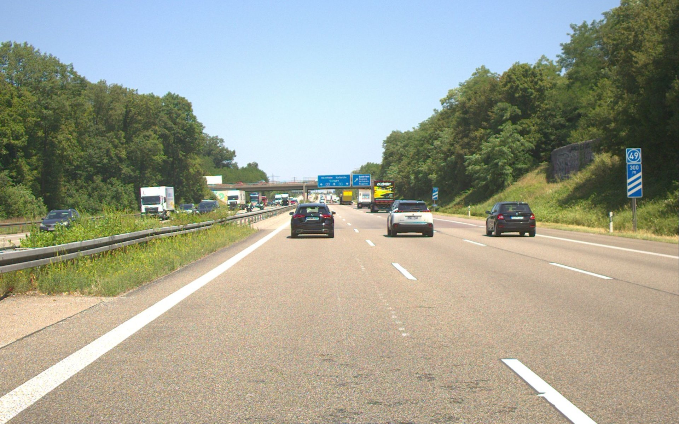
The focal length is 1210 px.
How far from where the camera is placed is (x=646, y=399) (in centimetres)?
934

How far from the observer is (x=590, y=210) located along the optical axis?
73.9m

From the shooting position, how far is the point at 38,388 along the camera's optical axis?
973cm

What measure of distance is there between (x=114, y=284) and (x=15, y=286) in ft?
7.41

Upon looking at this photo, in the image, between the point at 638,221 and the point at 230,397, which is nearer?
the point at 230,397

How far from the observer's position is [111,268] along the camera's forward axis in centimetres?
2344

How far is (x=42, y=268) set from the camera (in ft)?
66.5

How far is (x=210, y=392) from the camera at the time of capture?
371 inches

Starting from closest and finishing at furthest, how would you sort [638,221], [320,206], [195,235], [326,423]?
[326,423], [195,235], [320,206], [638,221]

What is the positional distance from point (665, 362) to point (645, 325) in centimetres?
333

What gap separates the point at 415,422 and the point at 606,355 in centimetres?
411

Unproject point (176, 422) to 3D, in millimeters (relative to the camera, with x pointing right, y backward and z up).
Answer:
(-1098, -8306, -1461)

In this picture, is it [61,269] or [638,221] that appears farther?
[638,221]

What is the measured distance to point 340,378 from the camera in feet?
33.9

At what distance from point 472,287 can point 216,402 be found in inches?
487

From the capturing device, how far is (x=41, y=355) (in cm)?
1170

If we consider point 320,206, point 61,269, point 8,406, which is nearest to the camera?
point 8,406

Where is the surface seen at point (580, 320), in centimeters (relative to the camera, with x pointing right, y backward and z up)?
(307, -1534, -142)

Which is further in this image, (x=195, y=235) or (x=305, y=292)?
(x=195, y=235)

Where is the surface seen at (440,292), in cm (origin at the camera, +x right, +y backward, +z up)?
(170, -1993, -139)

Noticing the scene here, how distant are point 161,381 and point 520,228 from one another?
129ft

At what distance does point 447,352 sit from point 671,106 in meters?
56.9

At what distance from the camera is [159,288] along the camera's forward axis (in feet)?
67.5
